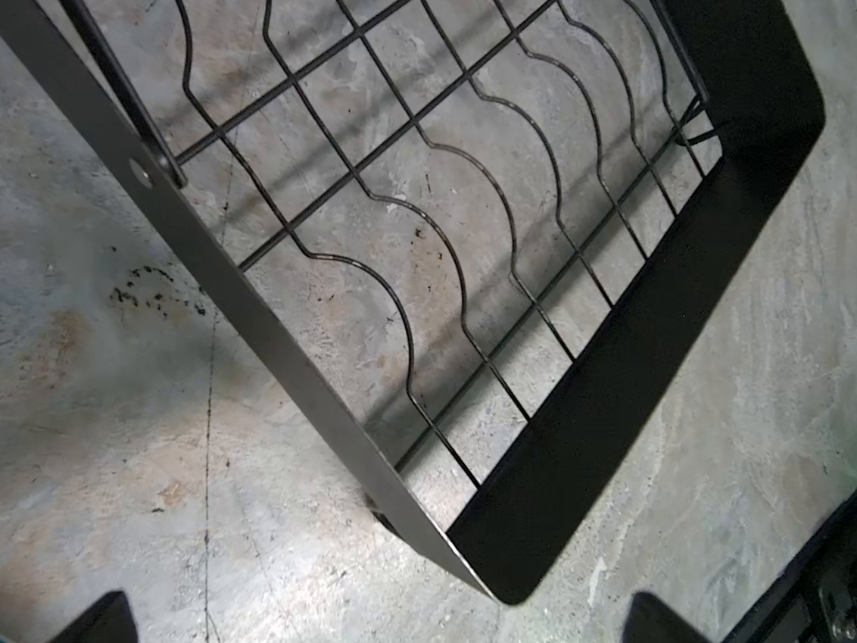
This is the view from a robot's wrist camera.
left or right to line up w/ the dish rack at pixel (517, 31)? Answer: right
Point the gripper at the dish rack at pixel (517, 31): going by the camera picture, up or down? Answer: up
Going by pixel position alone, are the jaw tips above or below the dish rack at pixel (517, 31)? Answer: below
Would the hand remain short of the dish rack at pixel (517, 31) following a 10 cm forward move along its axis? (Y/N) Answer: Y
